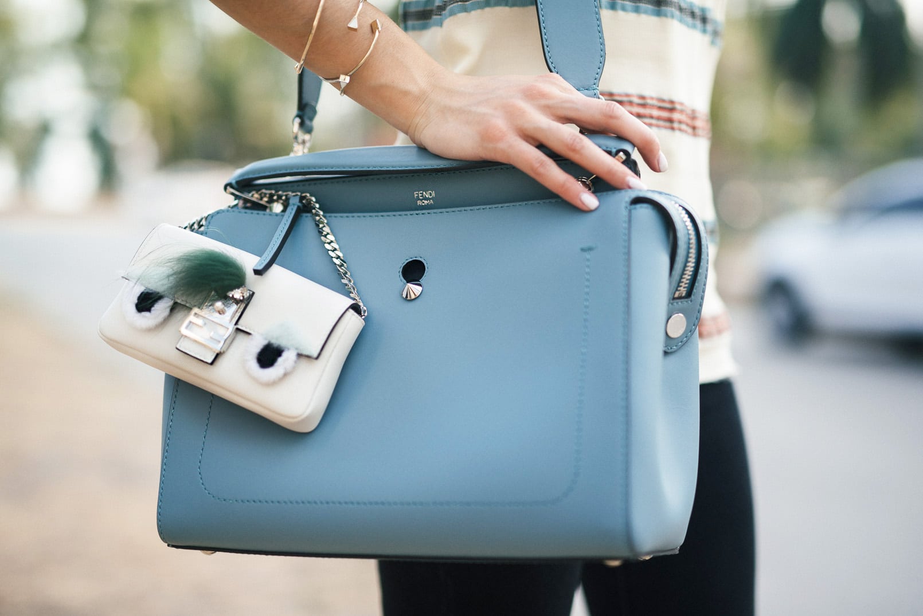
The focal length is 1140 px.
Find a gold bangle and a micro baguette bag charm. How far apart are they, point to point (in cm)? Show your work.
Gold bangle: pixel (347, 75), depth ≈ 63.5 cm
Micro baguette bag charm: pixel (237, 321), depth ≈ 63.7 cm
Gap in the image plane ≈ 15.0 cm
Depth gap = 63.7 - 63.5 = 0.2 cm
Straight-line distance = sqrt(gap in the image plane^2 + depth gap^2) = sqrt(15.0^2 + 0.2^2) = 15.0 cm
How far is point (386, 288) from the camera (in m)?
0.63
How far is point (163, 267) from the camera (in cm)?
63.6
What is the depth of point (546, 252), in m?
0.59
